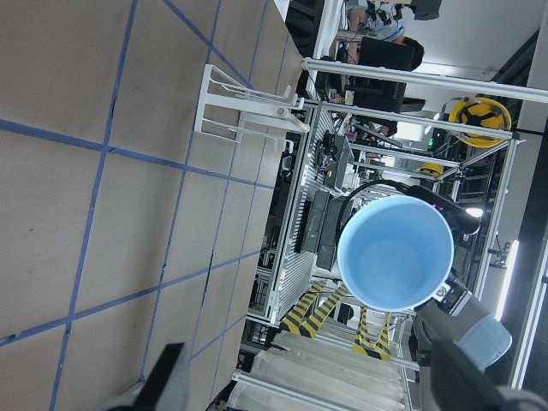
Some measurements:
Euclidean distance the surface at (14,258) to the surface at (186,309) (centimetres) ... 52.6
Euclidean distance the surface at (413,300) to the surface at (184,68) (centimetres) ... 53.6
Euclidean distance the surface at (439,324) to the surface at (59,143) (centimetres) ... 51.3
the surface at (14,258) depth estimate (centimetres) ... 43.8
